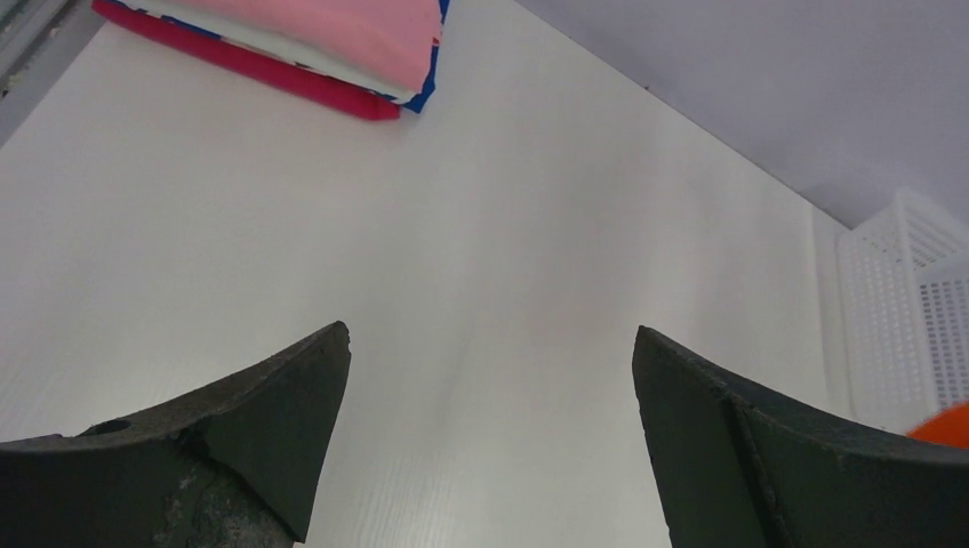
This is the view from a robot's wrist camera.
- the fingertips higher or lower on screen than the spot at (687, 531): higher
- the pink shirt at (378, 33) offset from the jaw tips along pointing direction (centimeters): 26.4
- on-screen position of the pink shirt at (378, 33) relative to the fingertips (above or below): above
